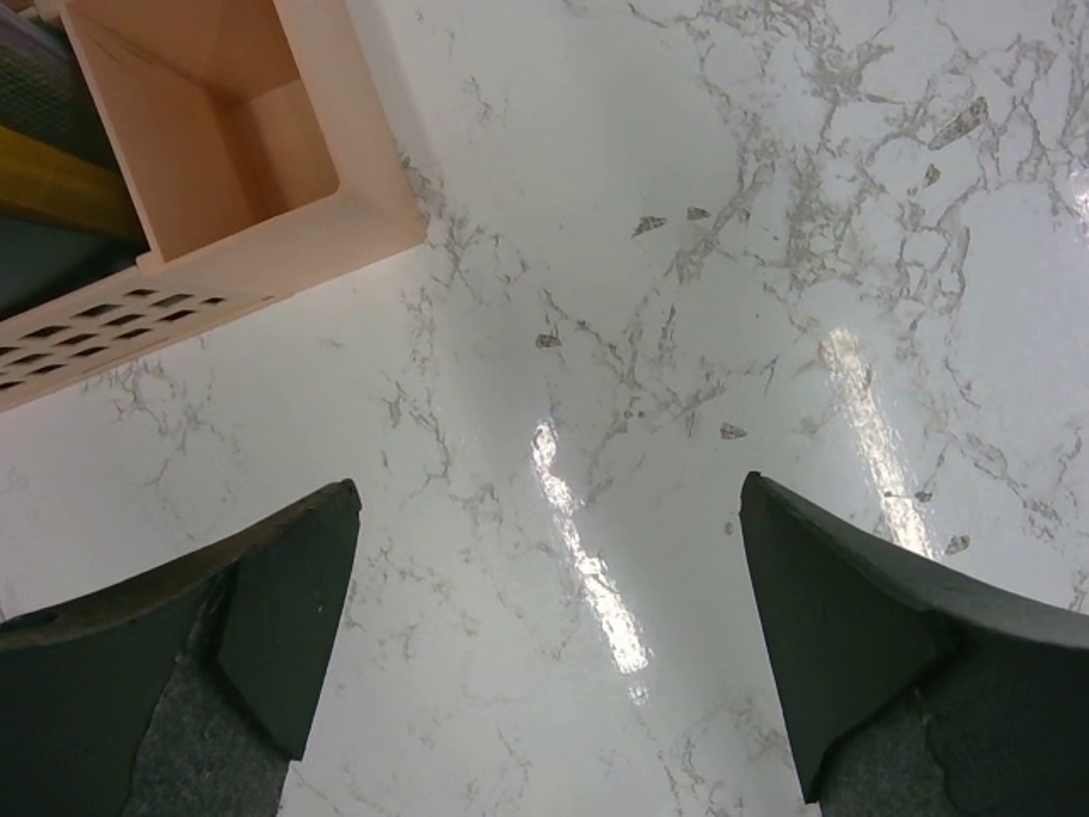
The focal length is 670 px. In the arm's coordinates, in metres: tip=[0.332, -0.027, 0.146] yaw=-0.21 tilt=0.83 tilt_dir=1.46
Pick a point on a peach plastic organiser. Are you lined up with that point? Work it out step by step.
Peach plastic organiser: at (240, 106)
Where the gripper would land if it went straight down: (588, 437)
Offset right in the image ≈ -0.143 m
Offset up in the image ≈ 0.140 m
Image right, in the arm's axes = (cos(yaw), sin(yaw)) = (cos(-0.21), sin(-0.21)) = (0.978, -0.208)
Image up, in the arm's axes = (-sin(yaw), cos(yaw)) = (0.208, 0.978)
Move = offset right × image right + offset up × image up = -0.143 × (0.978, -0.208) + 0.140 × (0.208, 0.978) = (-0.111, 0.167) m
New position = tip + move = (0.332, -0.027) + (-0.111, 0.167) = (0.221, 0.140) m
Length of the move = √((-0.111)² + 0.167²) = 0.201 m
Lined up (within 0.02 m)? 0.201 ≥ 0.02, so no
